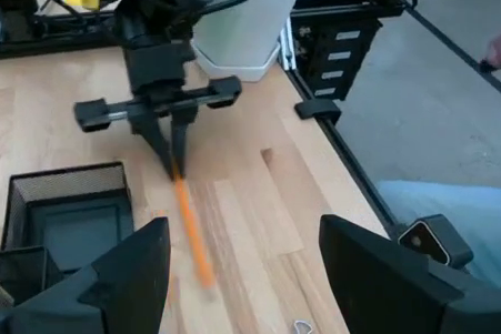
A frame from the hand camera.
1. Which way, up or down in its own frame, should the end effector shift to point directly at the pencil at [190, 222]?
Down
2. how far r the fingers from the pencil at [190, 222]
Approx. 25.8 cm
